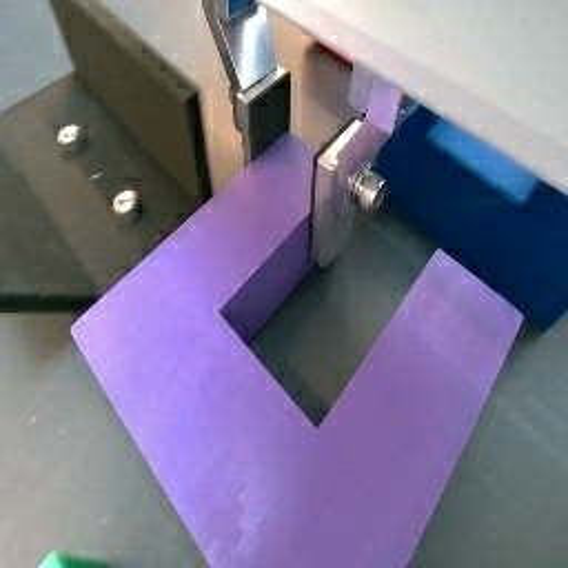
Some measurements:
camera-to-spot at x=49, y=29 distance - 23.5 centimeters
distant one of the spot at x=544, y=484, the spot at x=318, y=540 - the spot at x=544, y=484
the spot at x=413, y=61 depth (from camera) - 6.6 centimeters
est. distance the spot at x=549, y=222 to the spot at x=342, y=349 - 7.9 centimeters
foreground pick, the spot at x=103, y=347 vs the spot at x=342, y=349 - the spot at x=103, y=347
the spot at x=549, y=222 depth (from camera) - 11.9 centimeters
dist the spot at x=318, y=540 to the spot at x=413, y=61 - 8.3 centimeters
